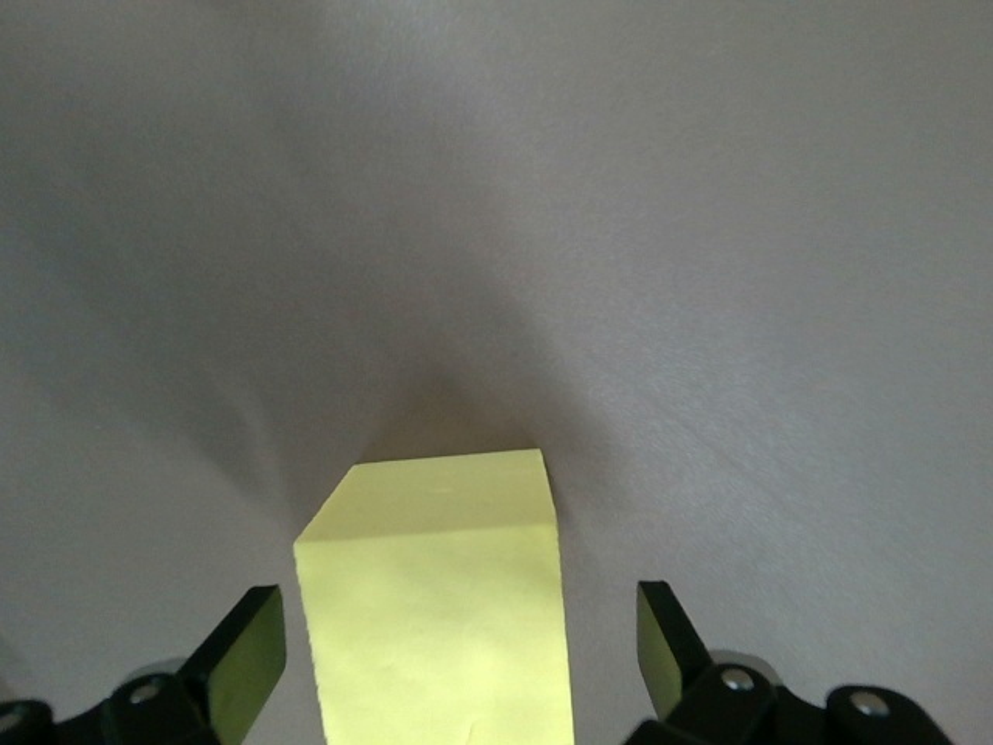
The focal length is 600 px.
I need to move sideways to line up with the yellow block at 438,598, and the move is 5 mm left.
